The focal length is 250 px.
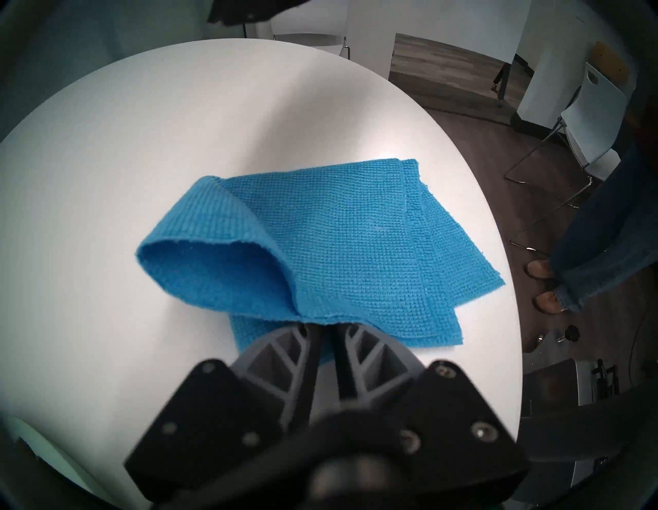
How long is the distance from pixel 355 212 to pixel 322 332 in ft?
0.27

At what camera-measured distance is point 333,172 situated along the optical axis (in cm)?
18.1

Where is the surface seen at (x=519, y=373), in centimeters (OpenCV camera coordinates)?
(9.4, 5.8, 10.6)

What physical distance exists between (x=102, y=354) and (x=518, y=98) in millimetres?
3283

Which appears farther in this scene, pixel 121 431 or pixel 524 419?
pixel 524 419

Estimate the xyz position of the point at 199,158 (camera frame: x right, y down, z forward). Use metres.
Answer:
(-0.103, -0.076, 0.191)

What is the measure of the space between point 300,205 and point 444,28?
2361 mm

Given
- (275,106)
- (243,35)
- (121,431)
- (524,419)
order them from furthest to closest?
(243,35), (524,419), (275,106), (121,431)

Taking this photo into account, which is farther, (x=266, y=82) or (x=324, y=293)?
(x=266, y=82)

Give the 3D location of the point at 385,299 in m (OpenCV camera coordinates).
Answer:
(0.031, 0.024, 0.130)

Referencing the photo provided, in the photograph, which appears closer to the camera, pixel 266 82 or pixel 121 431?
pixel 121 431

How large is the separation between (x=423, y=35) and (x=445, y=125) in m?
0.67

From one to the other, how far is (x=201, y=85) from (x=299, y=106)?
5.83 inches

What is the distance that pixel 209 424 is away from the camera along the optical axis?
0.05 metres

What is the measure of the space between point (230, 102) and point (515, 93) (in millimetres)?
3190

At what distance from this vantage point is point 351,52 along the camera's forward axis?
4.815 ft

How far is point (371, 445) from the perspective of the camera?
0.156 feet

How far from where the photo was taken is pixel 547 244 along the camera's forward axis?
1101mm

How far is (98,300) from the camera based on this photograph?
12.1 centimetres

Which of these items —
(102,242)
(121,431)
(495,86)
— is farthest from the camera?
(495,86)

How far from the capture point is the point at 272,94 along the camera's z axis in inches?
10.14

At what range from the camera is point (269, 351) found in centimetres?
8.7

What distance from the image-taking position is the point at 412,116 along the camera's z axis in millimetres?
235
